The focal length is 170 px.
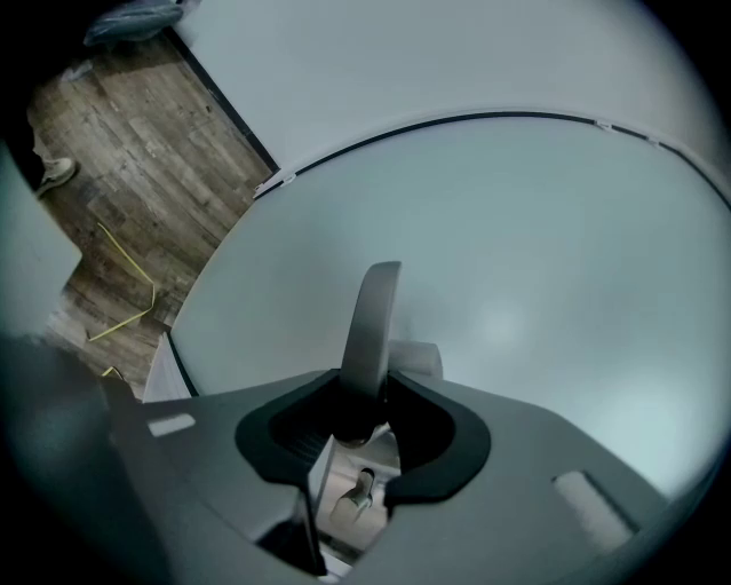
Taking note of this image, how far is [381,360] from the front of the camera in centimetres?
8.3

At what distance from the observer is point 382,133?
48.5cm

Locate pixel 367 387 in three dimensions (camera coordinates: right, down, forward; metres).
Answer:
(0.001, 0.048, 0.081)

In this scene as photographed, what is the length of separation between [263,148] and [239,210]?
1.307 feet

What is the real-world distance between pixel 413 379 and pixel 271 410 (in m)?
0.065

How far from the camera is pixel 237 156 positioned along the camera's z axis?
0.687 m

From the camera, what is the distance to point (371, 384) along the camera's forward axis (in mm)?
81

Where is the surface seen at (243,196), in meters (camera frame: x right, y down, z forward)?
(-0.690, -0.541, 0.780)

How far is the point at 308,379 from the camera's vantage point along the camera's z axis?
7.9 centimetres

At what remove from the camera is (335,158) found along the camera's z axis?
578mm

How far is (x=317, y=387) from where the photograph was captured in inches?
2.83

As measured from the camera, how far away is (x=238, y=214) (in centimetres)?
78.3

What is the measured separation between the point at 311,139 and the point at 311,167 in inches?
8.73

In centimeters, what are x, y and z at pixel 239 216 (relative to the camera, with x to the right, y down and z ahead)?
(-69.7, -41.8, 78.9)

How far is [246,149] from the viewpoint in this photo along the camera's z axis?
71.2 centimetres
